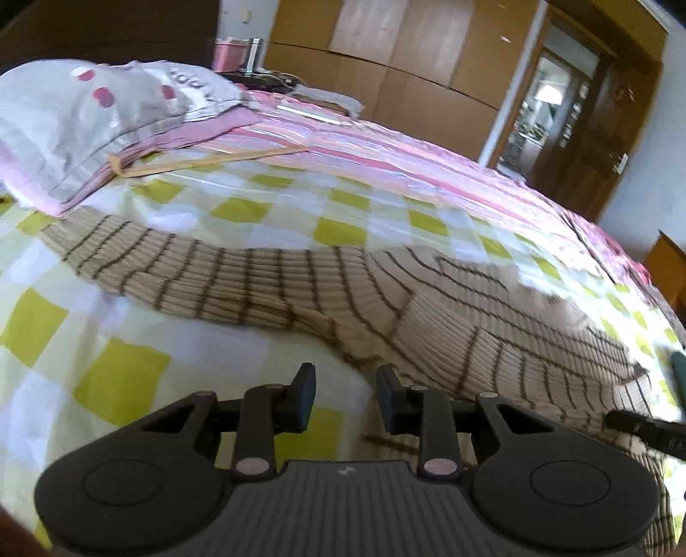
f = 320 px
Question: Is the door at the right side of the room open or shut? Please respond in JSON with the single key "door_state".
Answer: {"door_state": "open"}

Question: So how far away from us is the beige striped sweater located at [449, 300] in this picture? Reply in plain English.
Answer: Estimated at 0.28 m.

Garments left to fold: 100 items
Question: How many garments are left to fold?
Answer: There are 100 items left to fold.

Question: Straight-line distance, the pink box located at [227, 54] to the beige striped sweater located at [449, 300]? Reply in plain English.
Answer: Looks like 1.40 m.

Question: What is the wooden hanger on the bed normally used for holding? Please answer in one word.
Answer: Clothes

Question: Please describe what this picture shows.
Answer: The picture shows a striped knitted garment spread on a checked bedsheet in a bedroom, with a black gripper in the foreground and wooden furniture in the background.

